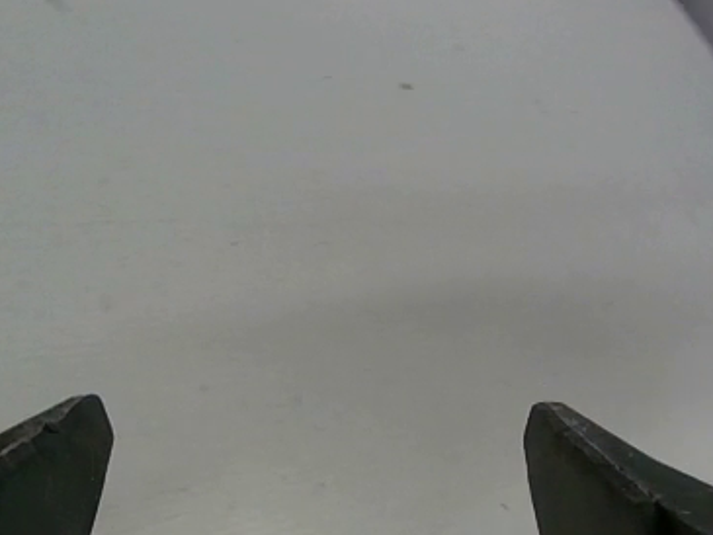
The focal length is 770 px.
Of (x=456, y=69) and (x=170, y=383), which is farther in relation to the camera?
(x=456, y=69)

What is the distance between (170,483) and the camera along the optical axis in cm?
28.7

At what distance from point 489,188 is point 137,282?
9.20 inches

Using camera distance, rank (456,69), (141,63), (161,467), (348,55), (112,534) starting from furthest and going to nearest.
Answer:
(456,69), (348,55), (141,63), (161,467), (112,534)

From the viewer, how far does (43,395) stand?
0.286 m

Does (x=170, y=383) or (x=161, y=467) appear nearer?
(x=161, y=467)

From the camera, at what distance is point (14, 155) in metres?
0.342

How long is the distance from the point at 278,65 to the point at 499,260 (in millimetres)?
171

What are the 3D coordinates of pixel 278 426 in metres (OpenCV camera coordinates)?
(-0.033, 0.068, 0.321)

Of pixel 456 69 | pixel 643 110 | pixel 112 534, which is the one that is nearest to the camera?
pixel 112 534

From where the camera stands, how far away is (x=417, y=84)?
1.658 ft

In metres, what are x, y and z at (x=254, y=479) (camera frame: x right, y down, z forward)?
(-0.041, 0.085, 0.303)

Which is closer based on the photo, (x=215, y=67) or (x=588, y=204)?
(x=215, y=67)

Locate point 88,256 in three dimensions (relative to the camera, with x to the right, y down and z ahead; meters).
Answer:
(-0.115, -0.004, 0.329)

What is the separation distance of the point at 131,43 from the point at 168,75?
2.6 centimetres

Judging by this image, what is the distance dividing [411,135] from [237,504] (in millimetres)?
261

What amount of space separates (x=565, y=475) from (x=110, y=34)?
0.367m

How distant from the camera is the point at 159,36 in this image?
1.400ft

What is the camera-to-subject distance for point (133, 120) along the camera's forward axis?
38.5 centimetres

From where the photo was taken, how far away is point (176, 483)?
0.288 metres

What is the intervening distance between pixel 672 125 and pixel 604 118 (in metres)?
0.079

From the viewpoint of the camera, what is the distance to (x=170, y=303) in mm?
333

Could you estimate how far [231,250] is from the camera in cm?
36.4
